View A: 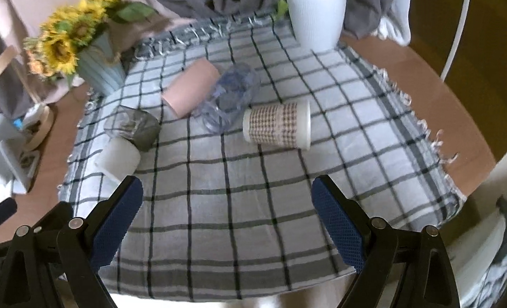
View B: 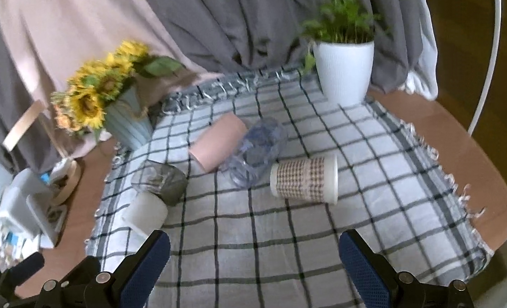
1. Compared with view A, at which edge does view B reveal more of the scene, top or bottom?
top
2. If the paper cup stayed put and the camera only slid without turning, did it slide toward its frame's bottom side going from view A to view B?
no
